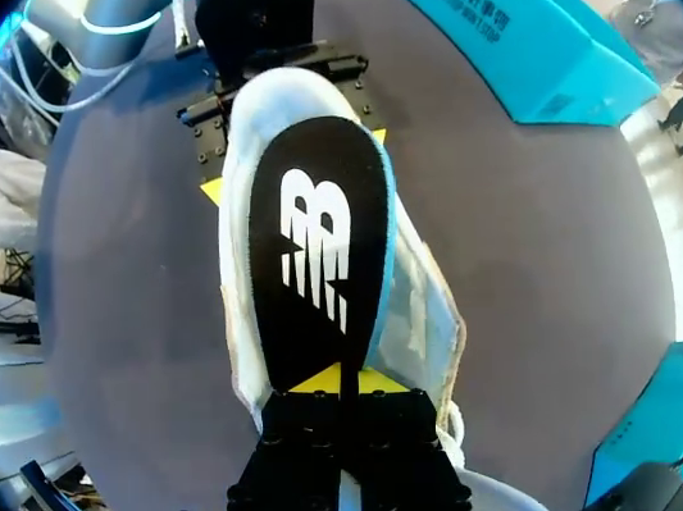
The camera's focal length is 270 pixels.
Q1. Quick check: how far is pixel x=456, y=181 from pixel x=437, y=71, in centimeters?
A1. About 14.4 cm apart.

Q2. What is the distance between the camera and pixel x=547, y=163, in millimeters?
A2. The depth is 213 mm.

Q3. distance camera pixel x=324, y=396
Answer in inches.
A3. Somewhere near 3.3 in.

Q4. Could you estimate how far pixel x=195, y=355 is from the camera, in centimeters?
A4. 17.6 cm.

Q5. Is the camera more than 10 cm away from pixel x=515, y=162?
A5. Yep

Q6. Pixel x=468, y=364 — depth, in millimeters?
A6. Around 177 mm.

